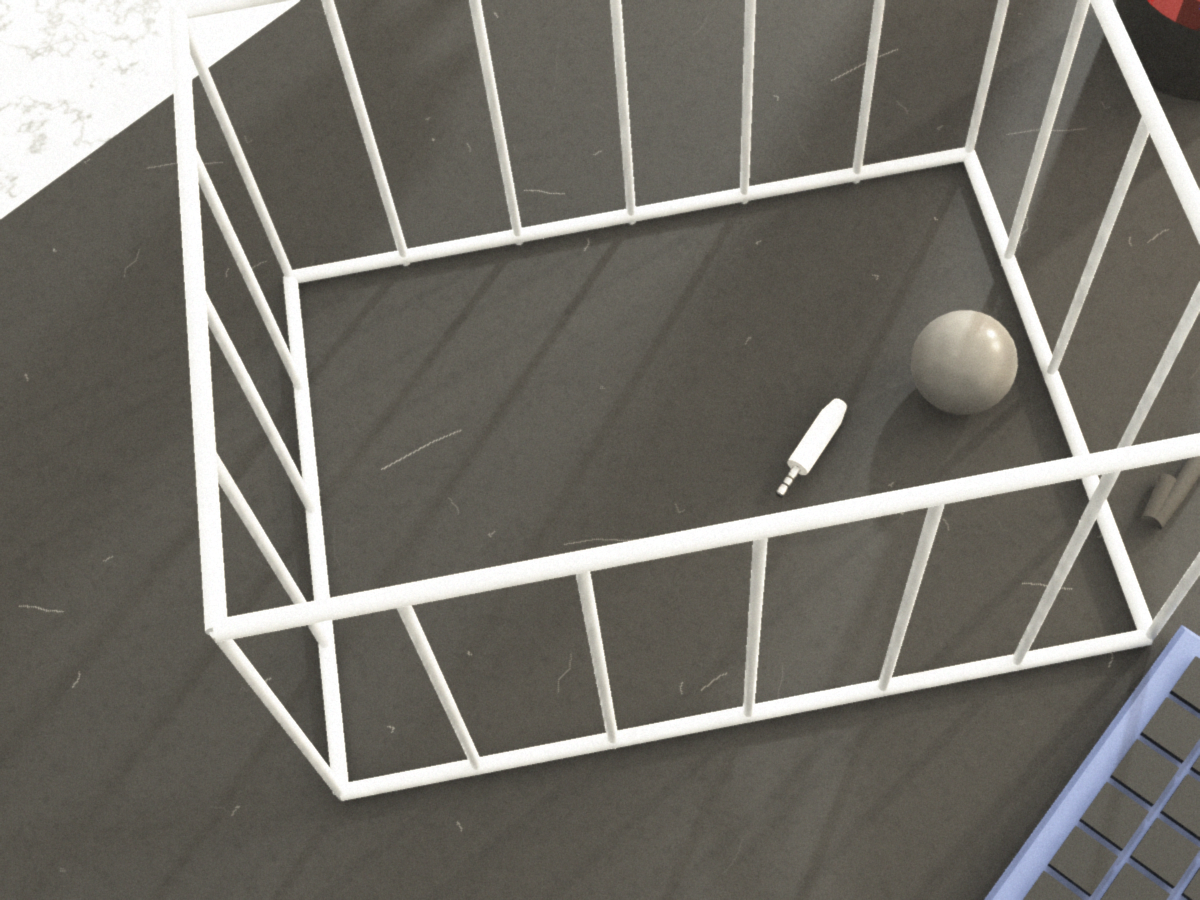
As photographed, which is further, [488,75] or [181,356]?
[181,356]

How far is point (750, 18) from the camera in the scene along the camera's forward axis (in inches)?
21.95

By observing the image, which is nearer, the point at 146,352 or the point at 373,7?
the point at 146,352

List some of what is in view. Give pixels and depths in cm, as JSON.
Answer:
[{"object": "ball", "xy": [964, 362], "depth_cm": 56.9}]

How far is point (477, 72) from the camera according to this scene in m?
0.698

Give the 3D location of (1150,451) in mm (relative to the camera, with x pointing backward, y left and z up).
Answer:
(-408, -146, 0)

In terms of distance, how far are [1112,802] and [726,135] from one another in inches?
12.72

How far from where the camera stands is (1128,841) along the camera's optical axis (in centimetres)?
50.3

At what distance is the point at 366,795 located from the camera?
0.539 m

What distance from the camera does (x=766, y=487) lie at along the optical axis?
1.938 ft

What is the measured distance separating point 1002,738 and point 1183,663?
0.067 metres

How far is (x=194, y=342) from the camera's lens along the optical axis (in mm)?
444

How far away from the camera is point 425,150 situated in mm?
679

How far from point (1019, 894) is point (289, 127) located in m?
0.443

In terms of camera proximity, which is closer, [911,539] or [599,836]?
[599,836]

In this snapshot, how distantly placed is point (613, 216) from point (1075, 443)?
0.687 feet

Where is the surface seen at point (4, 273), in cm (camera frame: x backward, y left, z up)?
(-66.2, 25.6, 7.6)

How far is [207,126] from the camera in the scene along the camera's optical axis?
0.693m
